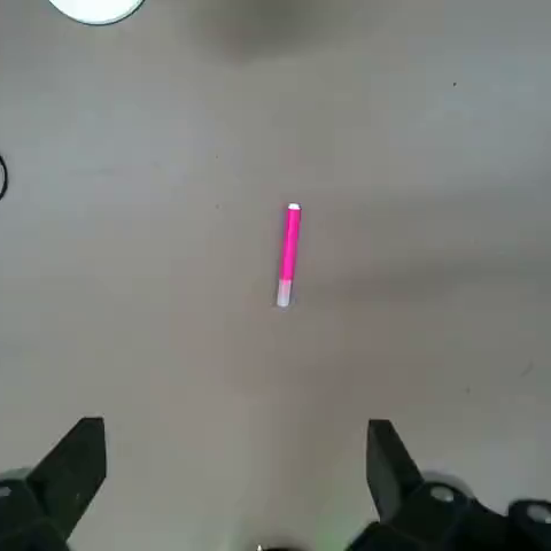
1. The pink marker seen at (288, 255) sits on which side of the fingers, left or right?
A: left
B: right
B: right
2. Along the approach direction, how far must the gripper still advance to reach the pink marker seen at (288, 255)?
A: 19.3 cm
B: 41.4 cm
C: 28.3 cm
B: 41.4 cm
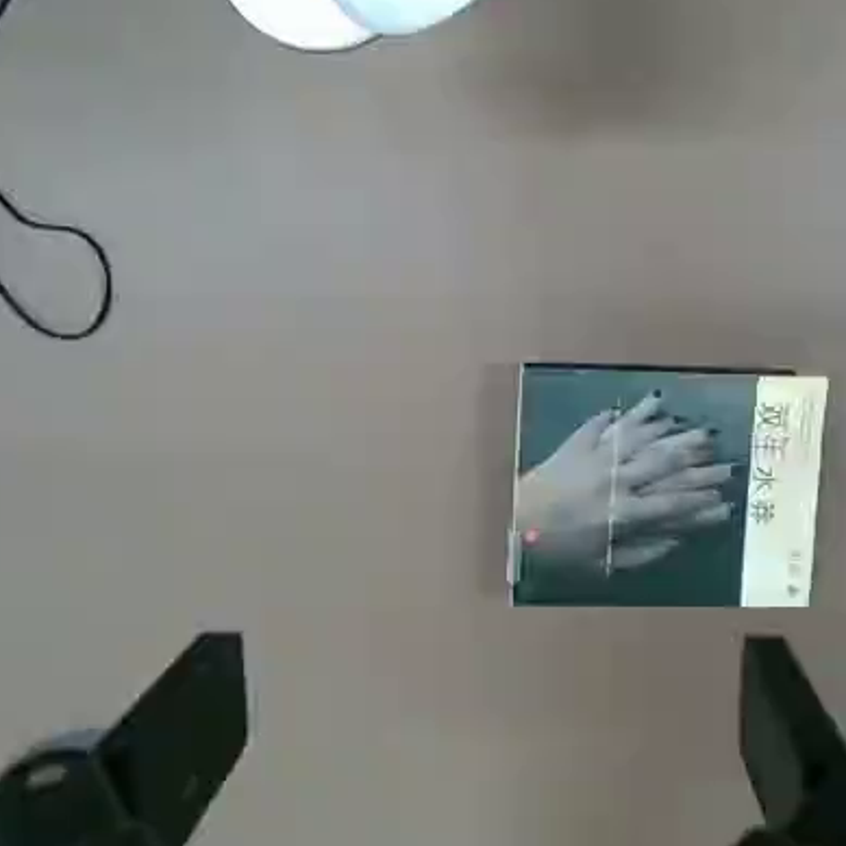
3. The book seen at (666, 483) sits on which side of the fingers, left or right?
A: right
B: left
A: right
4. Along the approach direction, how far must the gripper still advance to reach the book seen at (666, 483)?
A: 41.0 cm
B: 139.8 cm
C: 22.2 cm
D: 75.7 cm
A: 41.0 cm
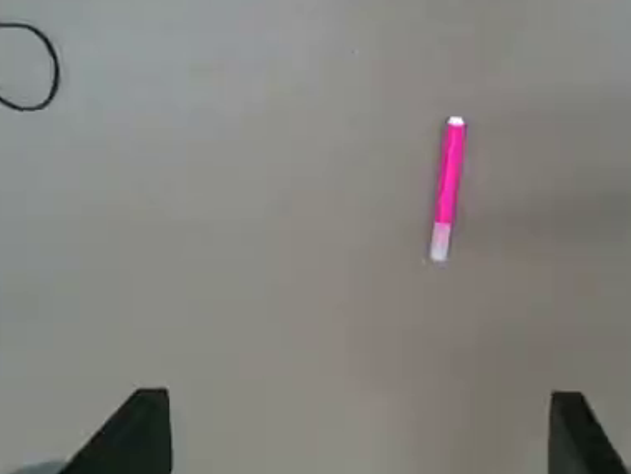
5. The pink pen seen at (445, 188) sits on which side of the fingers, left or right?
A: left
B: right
B: right
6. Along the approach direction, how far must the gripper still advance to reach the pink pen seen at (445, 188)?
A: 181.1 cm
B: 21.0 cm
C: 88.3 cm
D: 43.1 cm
D: 43.1 cm
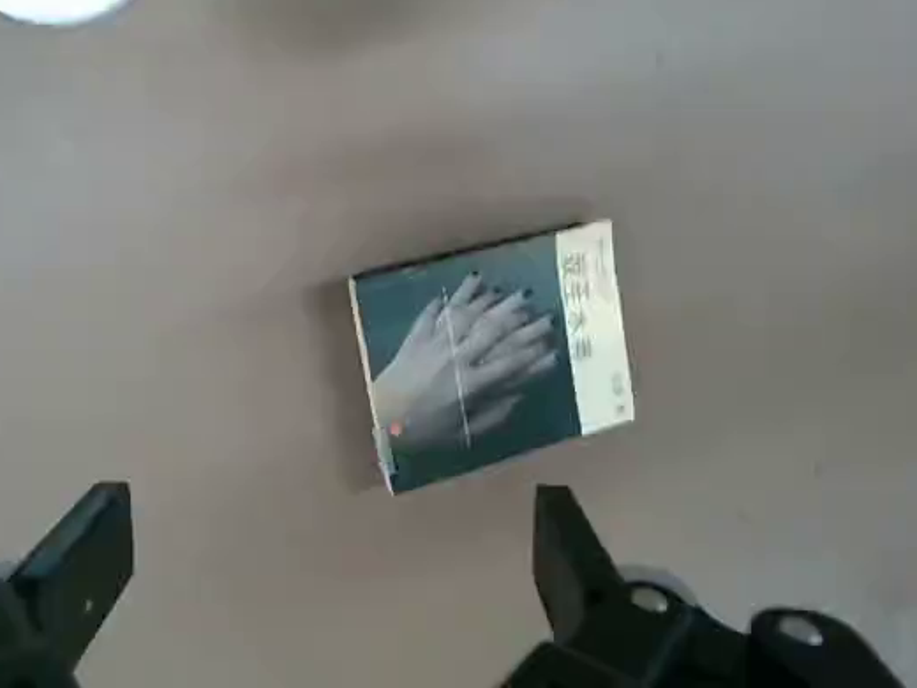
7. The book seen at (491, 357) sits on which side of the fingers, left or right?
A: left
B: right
B: right
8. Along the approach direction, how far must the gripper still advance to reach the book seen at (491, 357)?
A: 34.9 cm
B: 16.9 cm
A: 34.9 cm
